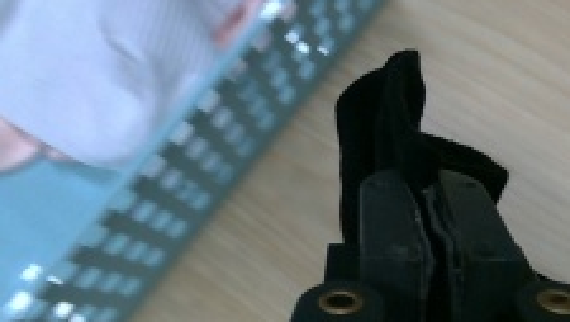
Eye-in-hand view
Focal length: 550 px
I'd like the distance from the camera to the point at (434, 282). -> approximately 8.4 centimetres
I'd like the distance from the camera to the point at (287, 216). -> approximately 25.4 centimetres
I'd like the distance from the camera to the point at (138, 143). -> approximately 26.6 centimetres
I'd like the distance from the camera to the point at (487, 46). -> approximately 26.0 centimetres
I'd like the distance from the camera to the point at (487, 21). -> approximately 26.5 centimetres
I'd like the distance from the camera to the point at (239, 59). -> approximately 19.9 centimetres
